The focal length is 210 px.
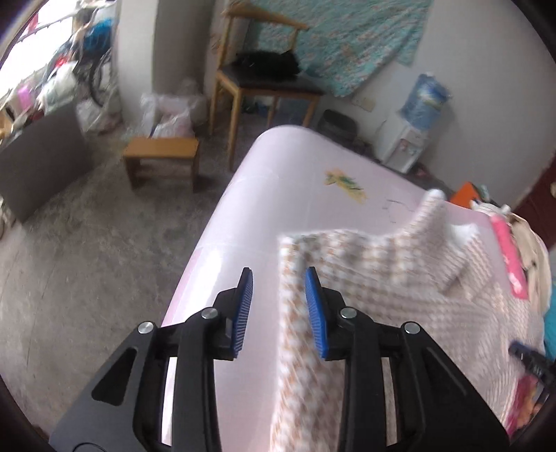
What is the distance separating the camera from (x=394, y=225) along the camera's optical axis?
0.895ft

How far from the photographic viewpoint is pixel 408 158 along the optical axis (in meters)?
1.290

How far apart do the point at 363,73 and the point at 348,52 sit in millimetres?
177

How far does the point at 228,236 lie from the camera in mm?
199

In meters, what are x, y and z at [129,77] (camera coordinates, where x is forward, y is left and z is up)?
(0.733, 0.807, 0.776)

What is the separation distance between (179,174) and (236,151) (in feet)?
1.174

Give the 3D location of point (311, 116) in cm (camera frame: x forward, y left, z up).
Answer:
(87.6, -14.9, 47.5)

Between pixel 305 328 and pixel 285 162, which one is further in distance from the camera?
pixel 285 162

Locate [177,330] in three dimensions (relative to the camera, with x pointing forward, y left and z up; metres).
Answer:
(0.069, 0.040, -0.043)

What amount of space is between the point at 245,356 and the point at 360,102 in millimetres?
1603

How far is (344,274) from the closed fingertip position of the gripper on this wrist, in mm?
68

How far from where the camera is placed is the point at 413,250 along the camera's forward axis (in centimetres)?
19.9

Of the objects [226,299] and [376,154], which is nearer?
[226,299]

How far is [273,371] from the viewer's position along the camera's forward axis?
0.438 ft

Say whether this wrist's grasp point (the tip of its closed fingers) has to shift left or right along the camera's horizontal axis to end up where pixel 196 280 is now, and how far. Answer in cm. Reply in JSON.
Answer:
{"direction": "left", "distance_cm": 7.1}

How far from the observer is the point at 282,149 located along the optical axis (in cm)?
29.3

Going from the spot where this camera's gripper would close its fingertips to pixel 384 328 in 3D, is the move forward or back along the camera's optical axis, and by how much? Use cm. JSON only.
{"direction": "back", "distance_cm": 6.3}

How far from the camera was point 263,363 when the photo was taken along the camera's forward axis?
136 mm

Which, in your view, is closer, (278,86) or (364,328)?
(364,328)

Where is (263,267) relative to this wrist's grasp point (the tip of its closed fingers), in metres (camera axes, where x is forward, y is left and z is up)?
(0.054, 0.013, -0.005)

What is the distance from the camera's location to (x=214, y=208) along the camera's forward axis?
2.557 ft

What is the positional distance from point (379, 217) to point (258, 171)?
0.574 ft

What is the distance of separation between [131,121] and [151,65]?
37.7cm

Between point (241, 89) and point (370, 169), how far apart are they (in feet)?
1.817

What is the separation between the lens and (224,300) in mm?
86

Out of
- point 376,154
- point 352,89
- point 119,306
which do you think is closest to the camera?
point 119,306

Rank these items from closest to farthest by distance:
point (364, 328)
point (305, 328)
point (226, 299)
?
1. point (364, 328)
2. point (226, 299)
3. point (305, 328)
